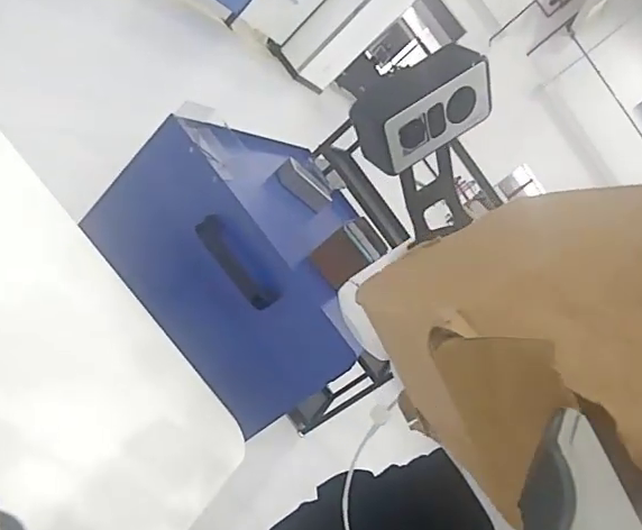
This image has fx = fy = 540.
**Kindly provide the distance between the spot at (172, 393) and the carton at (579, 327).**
54.7cm

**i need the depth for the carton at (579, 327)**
12.5cm

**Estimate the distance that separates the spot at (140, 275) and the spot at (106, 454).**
32.8cm

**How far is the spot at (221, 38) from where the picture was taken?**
546.3cm

